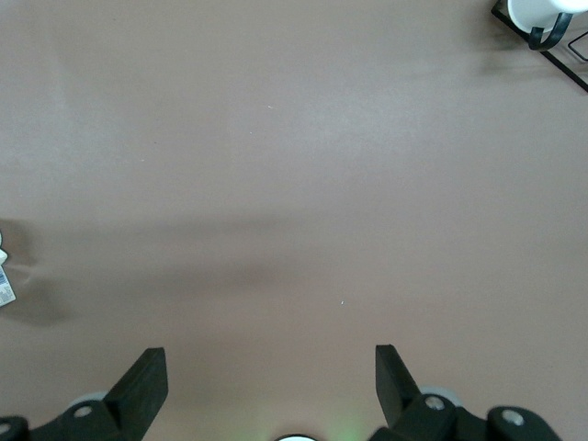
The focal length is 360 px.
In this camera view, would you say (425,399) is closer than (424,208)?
Yes

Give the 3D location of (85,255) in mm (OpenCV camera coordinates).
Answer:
(-387, 63, 650)

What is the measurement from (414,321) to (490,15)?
534 mm

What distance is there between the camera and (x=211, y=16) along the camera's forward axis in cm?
57.5

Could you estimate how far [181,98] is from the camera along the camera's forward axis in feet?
1.962

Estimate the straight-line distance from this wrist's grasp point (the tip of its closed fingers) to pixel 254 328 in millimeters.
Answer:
529

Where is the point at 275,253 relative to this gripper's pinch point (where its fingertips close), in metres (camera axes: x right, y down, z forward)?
(-0.027, -0.004, 0.479)

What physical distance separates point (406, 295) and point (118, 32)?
0.672 metres

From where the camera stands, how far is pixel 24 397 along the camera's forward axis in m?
0.703

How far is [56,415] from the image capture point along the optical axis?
70.9 cm

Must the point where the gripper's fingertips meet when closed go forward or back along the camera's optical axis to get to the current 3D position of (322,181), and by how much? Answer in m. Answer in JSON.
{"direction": "forward", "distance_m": 0.454}

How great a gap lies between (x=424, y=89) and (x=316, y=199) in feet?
0.840

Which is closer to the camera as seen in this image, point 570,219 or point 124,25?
point 124,25

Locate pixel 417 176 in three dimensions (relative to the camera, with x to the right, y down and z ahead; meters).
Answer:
(0.210, -0.078, 0.613)

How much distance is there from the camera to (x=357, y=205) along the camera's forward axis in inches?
24.57

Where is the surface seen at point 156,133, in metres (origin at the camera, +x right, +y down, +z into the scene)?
(-0.240, -0.152, 0.609)

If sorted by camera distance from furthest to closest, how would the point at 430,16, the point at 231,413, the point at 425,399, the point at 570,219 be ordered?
the point at 231,413, the point at 570,219, the point at 430,16, the point at 425,399

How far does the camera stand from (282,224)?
63.3cm

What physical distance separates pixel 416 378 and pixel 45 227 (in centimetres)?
74.8

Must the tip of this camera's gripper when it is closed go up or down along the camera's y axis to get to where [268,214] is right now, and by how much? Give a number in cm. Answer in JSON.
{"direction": "up", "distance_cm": 7.3}

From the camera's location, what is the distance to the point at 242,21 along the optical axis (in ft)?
1.887

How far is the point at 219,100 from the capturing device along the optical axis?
0.597 metres

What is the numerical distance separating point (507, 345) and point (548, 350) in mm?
79

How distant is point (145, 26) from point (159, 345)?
569 mm

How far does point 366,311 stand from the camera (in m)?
0.659

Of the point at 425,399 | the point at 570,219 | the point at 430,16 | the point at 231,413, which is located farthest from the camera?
the point at 231,413

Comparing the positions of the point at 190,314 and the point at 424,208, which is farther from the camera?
the point at 190,314
